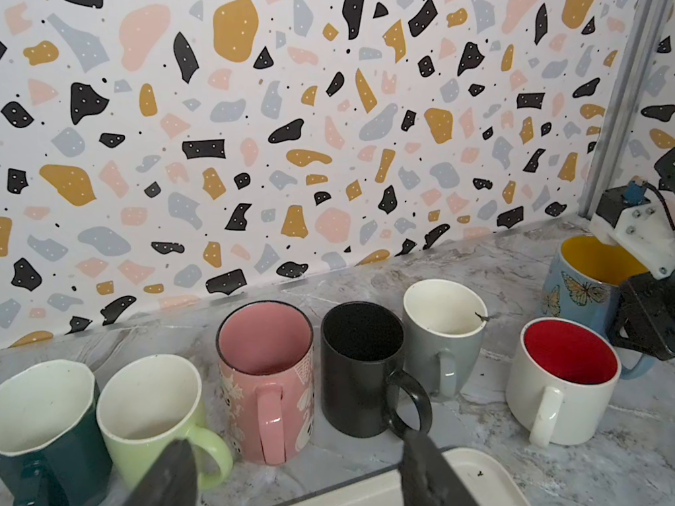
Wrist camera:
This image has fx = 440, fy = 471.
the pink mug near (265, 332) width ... 7.8 centimetres.
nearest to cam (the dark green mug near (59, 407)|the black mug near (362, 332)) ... The dark green mug.
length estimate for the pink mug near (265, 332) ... 13.6 centimetres.
